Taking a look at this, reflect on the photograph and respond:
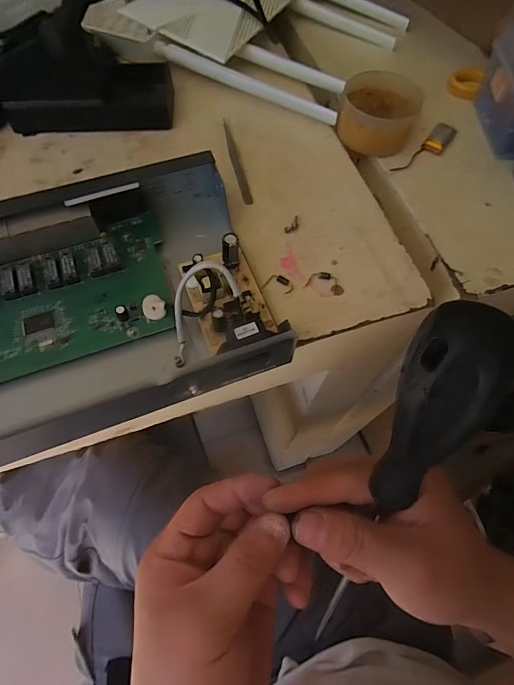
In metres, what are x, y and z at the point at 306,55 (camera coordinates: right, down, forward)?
(0.055, -0.323, 0.442)

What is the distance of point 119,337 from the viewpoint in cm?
27.8

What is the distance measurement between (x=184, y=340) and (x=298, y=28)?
40.3 centimetres

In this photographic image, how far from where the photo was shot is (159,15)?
39.3 centimetres

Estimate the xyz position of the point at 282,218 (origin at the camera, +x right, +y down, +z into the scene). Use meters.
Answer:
(0.022, -0.106, 0.337)

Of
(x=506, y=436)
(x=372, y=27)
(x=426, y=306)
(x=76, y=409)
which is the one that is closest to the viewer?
(x=76, y=409)

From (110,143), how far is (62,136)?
0.05 metres

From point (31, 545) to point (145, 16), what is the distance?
0.58 metres

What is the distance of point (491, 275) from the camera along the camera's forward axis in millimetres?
328

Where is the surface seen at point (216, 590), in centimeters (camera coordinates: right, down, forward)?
(-1.8, 11.0, 17.4)

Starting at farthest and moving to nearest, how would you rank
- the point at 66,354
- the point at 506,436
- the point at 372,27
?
1. the point at 506,436
2. the point at 372,27
3. the point at 66,354

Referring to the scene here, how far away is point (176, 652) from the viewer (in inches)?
6.48

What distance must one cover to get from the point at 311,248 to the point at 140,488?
0.902ft

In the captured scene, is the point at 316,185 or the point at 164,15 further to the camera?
the point at 164,15

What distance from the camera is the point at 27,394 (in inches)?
10.34

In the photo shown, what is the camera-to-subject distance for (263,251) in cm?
32.3

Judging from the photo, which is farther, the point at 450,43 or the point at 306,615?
the point at 450,43

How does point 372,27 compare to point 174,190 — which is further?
point 372,27

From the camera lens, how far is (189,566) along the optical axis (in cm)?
19.1

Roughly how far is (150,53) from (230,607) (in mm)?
474

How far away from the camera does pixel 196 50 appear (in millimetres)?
387

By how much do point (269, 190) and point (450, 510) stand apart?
282 millimetres

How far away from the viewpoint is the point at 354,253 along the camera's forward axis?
324mm
